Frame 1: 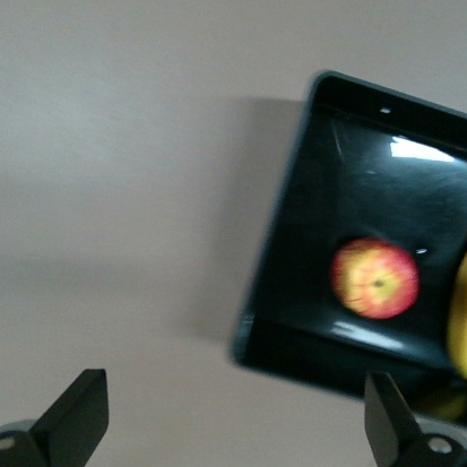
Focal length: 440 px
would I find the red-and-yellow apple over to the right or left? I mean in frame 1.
right
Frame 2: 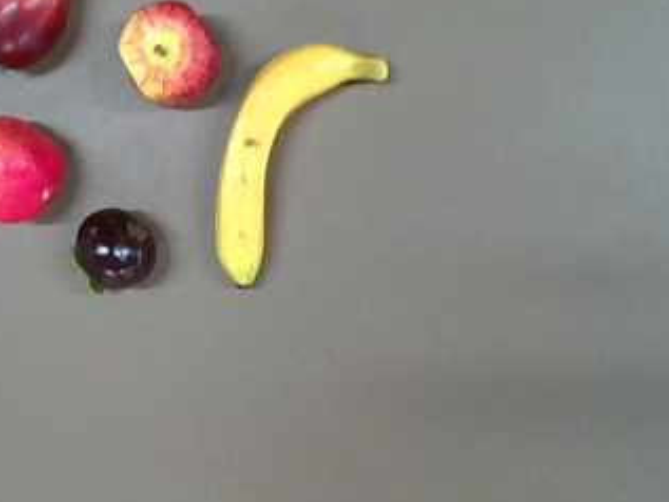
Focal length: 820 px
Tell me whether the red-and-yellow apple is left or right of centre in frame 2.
left
